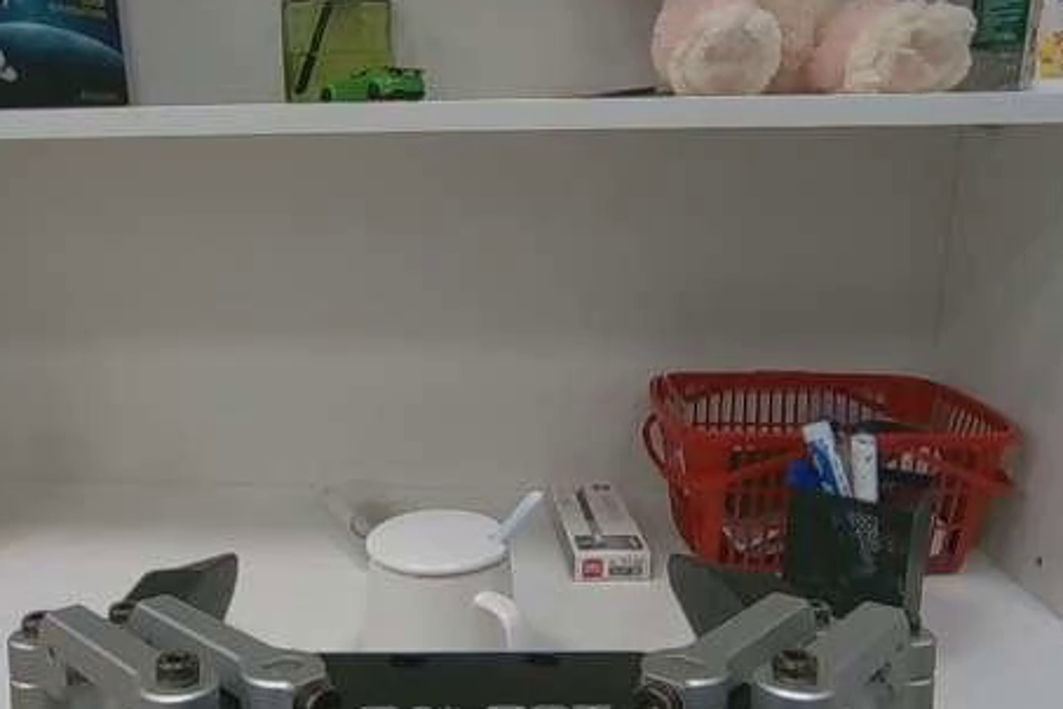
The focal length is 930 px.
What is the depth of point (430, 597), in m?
0.508
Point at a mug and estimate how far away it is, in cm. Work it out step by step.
Pixel: (437, 564)
Edge pixels: (369, 581), (510, 581)
Size in the image = 510 - 369 = 141 px
Actual size ≈ 8.0 cm
Depth = focal length × actual size / size in the image = 930 × 8.0 / 141 = 52.8 cm
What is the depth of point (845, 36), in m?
0.591
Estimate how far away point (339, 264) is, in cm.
83.6
